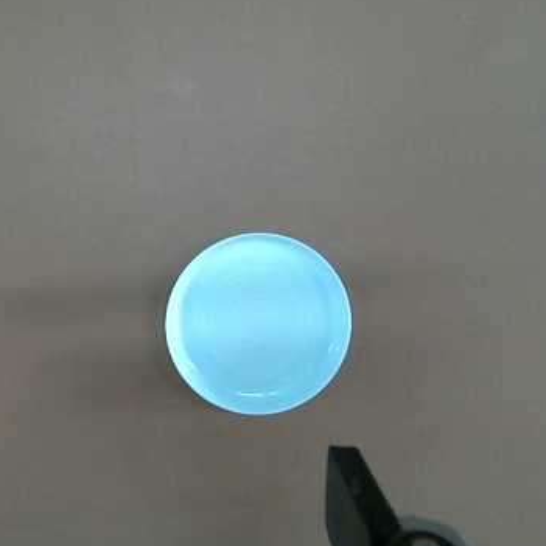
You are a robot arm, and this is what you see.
Tell me the width of the blue plate at (x=259, y=308) in the real world.
A: 7.2 inches
B: 10.8 inches
Answer: A
